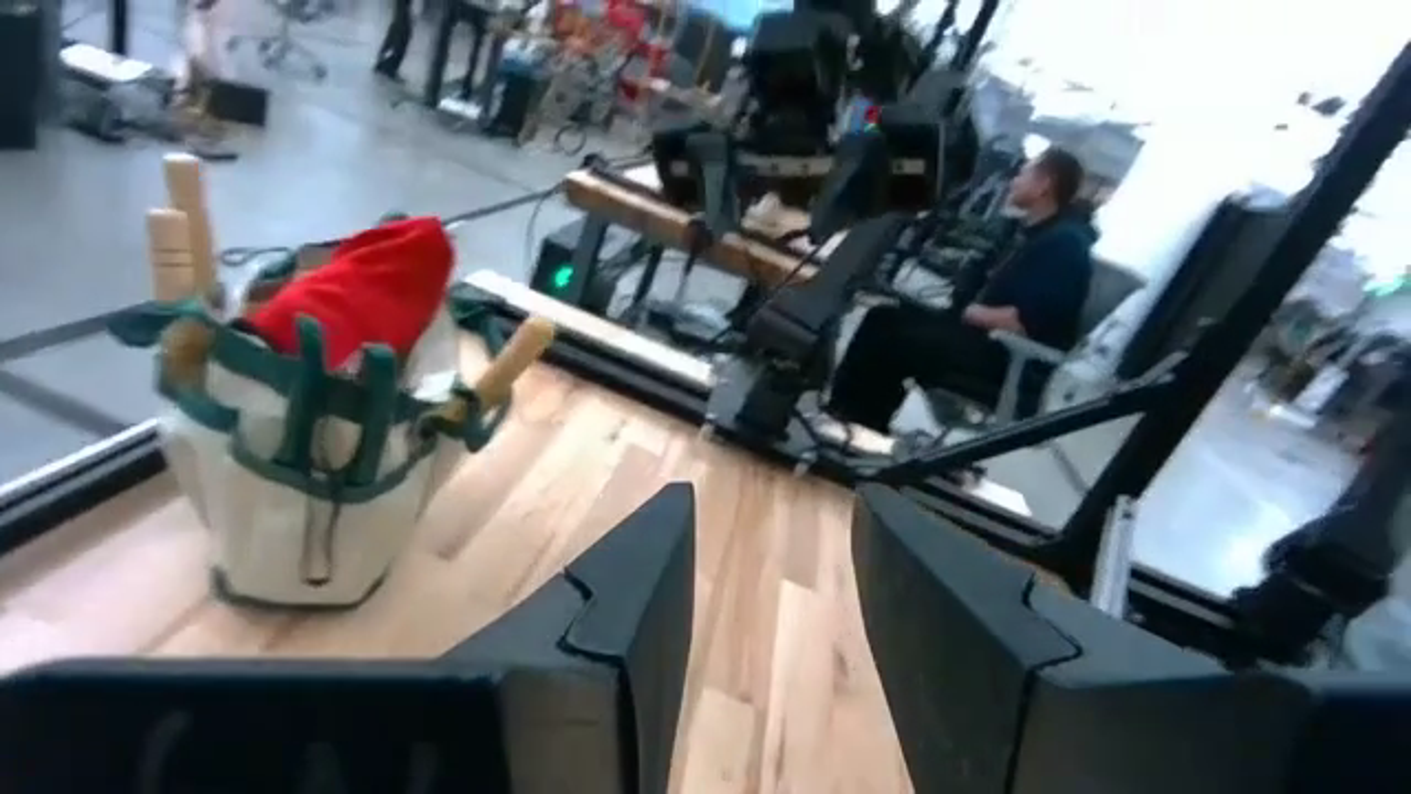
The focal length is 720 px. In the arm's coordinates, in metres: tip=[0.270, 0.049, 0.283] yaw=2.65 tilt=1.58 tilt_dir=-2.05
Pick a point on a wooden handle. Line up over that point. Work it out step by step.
Wooden handle: pixel (175, 221)
Spot straight below the gripper: below the image
Error right in the image ~ -0.275 m
Error up in the image ~ 0.270 m
Image right, in the arm's axes = (cos(yaw), sin(yaw)) = (cos(2.65), sin(2.65)) = (-0.882, 0.472)
Image up, in the arm's axes = (-sin(yaw), cos(yaw)) = (-0.472, -0.882)
Move = error right * image right + error up * image up = -0.275 * (-0.882, 0.472) + 0.270 * (-0.472, -0.882) = (0.115, -0.368) m
Goal = tip + move = (0.270, 0.049) + (0.115, -0.368) = (0.385, -0.319) m
Distance to move = sqrt(0.115**2 + (-0.368)**2) = 0.386 m
Lined up to begin with (within 0.02 m)? 0.386 >= 0.02, so no
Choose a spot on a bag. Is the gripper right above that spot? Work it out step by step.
Bag: pixel (298, 477)
Spot straight below the gripper: below the image
Error right in the image ~ -0.165 m
Error up in the image ~ 0.209 m
Image right, in the arm's axes = (cos(yaw), sin(yaw)) = (cos(2.65), sin(2.65)) = (-0.882, 0.472)
Image up, in the arm's axes = (-sin(yaw), cos(yaw)) = (-0.472, -0.882)
Move = error right * image right + error up * image up = -0.165 * (-0.882, 0.472) + 0.209 * (-0.472, -0.882) = (0.047, -0.262) m
Goal = tip + move = (0.270, 0.049) + (0.047, -0.262) = (0.317, -0.213) m
Distance to move = sqrt(0.047**2 + (-0.262)**2) = 0.266 m
Lined up (within 0.02 m)? 0.266 >= 0.02, so no
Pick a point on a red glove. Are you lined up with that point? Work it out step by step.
Red glove: pixel (351, 292)
Spot straight below the gripper: below the image
Error right in the image ~ -0.190 m
Error up in the image ~ 0.286 m
Image right, in the arm's axes = (cos(yaw), sin(yaw)) = (cos(2.65), sin(2.65)) = (-0.882, 0.472)
Image up, in the arm's axes = (-sin(yaw), cos(yaw)) = (-0.472, -0.882)
Move = error right * image right + error up * image up = -0.190 * (-0.882, 0.472) + 0.286 * (-0.472, -0.882) = (0.033, -0.342) m
Goal = tip + move = (0.270, 0.049) + (0.033, -0.342) = (0.303, -0.293) m
Distance to move = sqrt(0.033**2 + (-0.342)**2) = 0.344 m
Lined up (within 0.02 m)? 0.344 >= 0.02, so no
